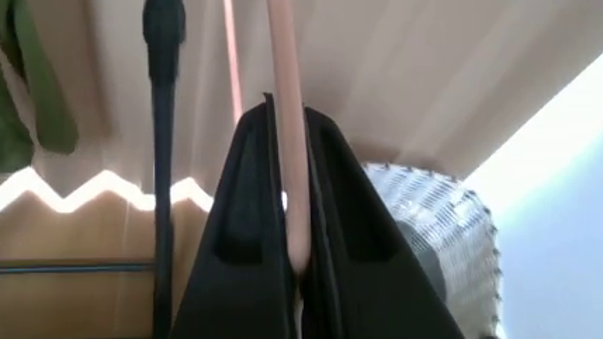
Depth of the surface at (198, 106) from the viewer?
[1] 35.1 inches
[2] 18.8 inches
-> 1
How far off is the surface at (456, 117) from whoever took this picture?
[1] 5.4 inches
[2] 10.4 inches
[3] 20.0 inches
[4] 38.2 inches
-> 4
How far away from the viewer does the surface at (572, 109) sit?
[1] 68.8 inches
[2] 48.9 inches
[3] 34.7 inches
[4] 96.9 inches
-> 3
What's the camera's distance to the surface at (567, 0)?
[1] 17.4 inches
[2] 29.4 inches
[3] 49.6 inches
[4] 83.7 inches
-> 2
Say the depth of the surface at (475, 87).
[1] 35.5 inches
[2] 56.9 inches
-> 1
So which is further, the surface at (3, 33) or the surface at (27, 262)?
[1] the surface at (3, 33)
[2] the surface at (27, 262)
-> 2
